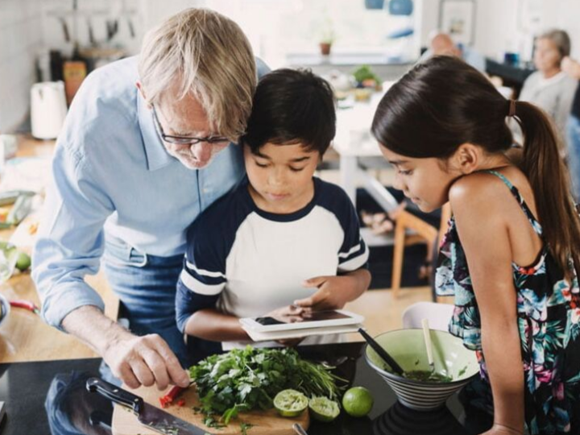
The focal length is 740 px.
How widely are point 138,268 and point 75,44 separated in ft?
9.62

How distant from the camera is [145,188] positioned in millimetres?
1614

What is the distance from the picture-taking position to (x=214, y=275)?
1612 mm

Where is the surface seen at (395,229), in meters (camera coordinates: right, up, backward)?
(0.58, -0.07, -4.05)

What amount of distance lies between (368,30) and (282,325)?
17.4ft

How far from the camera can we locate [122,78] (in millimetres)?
1594

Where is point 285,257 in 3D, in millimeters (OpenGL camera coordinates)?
(-10, -90, -1674)

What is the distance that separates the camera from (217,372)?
1.29 meters

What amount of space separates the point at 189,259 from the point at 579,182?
10.5ft

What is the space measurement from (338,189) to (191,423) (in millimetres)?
685

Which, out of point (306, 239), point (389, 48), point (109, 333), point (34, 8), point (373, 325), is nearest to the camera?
point (109, 333)

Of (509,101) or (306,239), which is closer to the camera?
(509,101)

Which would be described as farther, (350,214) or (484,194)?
(350,214)

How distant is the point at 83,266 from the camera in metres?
1.62

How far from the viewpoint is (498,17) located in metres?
6.03

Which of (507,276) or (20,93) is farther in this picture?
(20,93)

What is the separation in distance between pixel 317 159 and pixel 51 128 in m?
2.20

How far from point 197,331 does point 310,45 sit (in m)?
4.97

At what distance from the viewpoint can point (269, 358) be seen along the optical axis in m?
1.32

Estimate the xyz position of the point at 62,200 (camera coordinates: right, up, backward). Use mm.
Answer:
(-473, 36, -1551)

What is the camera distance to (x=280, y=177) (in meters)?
1.52

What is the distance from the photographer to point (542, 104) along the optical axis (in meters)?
4.13

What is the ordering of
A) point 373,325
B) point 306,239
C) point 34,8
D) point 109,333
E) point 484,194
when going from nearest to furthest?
point 484,194 → point 109,333 → point 306,239 → point 373,325 → point 34,8
